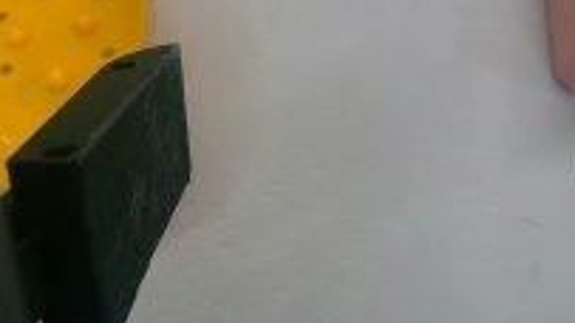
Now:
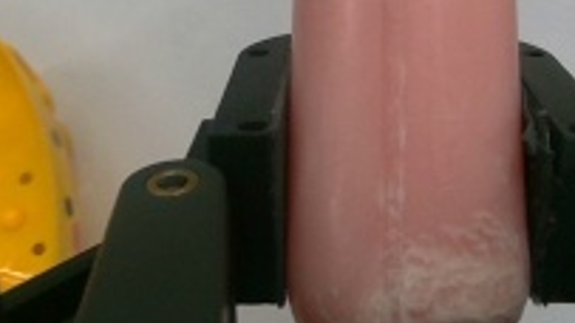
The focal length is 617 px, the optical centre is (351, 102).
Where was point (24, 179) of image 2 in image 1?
out of view
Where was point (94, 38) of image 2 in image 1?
out of view
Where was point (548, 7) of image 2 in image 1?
out of view
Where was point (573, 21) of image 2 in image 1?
out of view
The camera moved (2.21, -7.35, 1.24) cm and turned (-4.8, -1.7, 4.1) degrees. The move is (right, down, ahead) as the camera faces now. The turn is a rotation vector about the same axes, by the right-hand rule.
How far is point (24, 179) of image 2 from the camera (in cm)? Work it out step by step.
Same point in image 1: out of view, so can't triangulate
Estimated depth ≈ 19.8 cm
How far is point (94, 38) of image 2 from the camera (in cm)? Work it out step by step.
Same point in image 1: out of view, so can't triangulate
Estimated depth ≈ 24.3 cm
